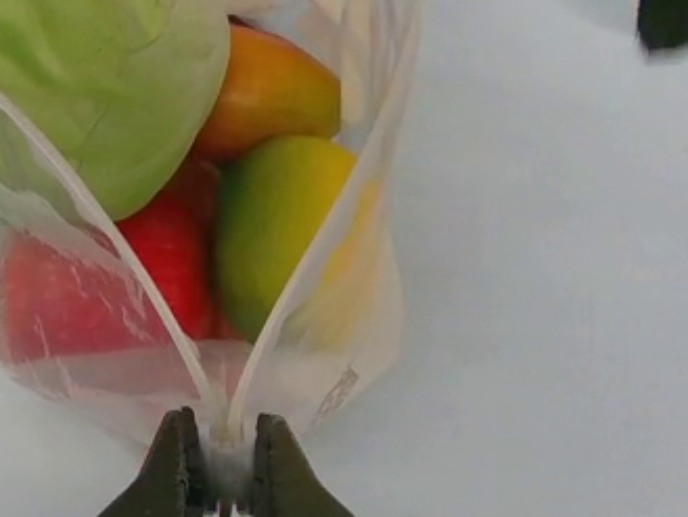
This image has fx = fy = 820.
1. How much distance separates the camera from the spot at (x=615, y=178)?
The scene depth at the spot at (x=615, y=178) is 18.1in.
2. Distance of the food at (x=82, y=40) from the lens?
In camera coordinates, the food at (x=82, y=40) has a depth of 7.9in.
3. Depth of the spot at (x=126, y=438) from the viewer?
In this image, the depth of the spot at (x=126, y=438) is roughly 13.0in.
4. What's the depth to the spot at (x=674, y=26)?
The z-distance from the camera to the spot at (x=674, y=26) is 3.9in.
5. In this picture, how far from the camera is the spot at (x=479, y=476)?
In this image, the depth of the spot at (x=479, y=476) is roughly 15.3in.
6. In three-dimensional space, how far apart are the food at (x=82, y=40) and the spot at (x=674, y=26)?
Measured point to point, the food at (x=82, y=40) and the spot at (x=674, y=26) are 5.7in apart.
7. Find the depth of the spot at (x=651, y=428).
The camera is separated from the spot at (x=651, y=428) by 17.0in.
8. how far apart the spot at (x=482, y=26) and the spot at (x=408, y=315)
distance from the spot at (x=482, y=26) to the spot at (x=408, y=315) is roughly 6.4in
